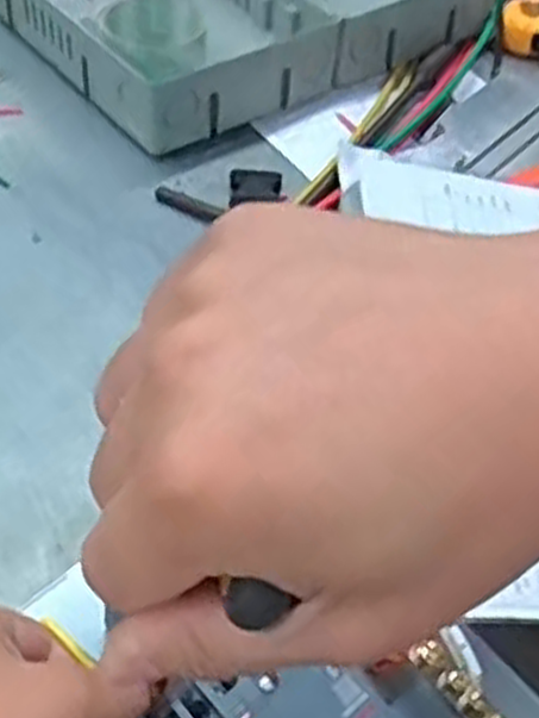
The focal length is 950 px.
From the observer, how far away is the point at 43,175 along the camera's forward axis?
2.275 ft

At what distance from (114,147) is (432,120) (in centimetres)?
24.8

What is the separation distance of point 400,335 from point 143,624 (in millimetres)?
93

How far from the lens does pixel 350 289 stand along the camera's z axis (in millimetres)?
203

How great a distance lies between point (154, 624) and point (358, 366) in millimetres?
82

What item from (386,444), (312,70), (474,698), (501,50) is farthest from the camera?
(501,50)

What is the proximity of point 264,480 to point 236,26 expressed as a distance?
730 mm

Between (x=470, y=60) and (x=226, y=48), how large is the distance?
0.210m

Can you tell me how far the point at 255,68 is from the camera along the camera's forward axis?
72.0 cm

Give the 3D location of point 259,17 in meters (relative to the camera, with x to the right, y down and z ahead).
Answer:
(-0.009, -0.289, 0.819)

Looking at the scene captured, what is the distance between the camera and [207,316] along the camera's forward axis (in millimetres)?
199

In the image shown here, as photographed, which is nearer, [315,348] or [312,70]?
[315,348]

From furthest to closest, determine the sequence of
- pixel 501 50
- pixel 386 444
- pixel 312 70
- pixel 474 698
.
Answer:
pixel 501 50
pixel 312 70
pixel 474 698
pixel 386 444

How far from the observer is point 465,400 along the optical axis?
0.187 metres

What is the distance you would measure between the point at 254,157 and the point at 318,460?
573 mm

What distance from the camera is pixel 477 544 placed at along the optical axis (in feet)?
0.626

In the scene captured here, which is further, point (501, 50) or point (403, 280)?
point (501, 50)

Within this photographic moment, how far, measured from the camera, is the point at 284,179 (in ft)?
2.332

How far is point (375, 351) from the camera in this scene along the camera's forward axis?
0.632ft

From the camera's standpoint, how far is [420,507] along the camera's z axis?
0.185 metres

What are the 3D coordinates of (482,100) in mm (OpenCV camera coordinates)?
(164, -199, 755)

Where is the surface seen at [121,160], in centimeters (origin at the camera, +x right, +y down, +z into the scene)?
(-11.1, -14.9, 71.4)

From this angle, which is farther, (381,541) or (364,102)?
(364,102)
